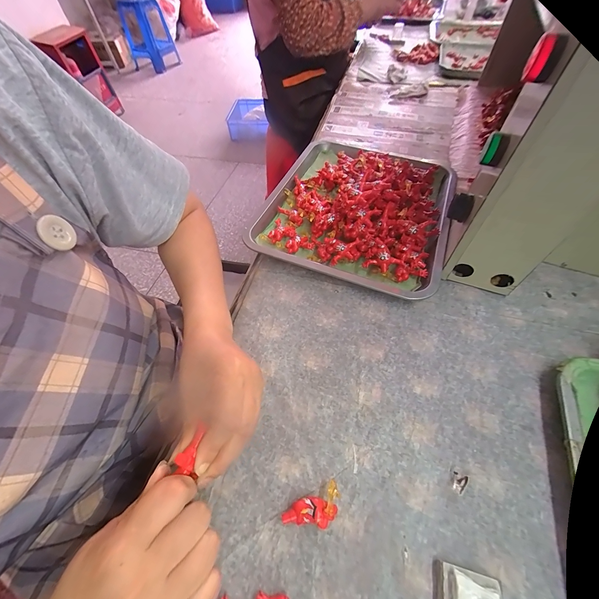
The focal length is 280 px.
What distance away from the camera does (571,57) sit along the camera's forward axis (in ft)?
0.600

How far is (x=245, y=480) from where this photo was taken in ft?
0.776

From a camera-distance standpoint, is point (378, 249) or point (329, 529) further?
point (378, 249)

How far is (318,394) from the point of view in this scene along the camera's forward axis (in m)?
0.277

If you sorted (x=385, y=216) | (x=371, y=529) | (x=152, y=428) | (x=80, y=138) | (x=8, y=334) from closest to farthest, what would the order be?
(x=8, y=334) → (x=80, y=138) → (x=371, y=529) → (x=152, y=428) → (x=385, y=216)

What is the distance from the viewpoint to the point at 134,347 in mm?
259

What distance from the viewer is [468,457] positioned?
0.802 feet

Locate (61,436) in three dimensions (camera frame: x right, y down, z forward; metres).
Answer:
(-0.170, 0.097, 0.198)

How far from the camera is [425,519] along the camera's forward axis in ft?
0.723

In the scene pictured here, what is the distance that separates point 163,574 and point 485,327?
35.2 cm

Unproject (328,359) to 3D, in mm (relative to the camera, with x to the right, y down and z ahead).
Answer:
(31, 65, 299)

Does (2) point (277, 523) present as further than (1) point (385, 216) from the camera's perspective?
No

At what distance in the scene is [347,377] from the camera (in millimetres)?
287

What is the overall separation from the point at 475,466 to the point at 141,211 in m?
0.380

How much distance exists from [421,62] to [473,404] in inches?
40.22

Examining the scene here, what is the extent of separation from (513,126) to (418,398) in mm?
294

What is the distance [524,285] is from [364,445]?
0.287 meters

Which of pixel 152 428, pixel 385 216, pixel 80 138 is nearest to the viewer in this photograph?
pixel 80 138

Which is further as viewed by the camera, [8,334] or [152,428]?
[152,428]

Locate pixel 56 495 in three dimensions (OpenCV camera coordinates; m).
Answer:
(-0.181, 0.146, 0.207)

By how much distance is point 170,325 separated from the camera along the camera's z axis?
392 mm

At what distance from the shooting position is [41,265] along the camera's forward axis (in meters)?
0.187
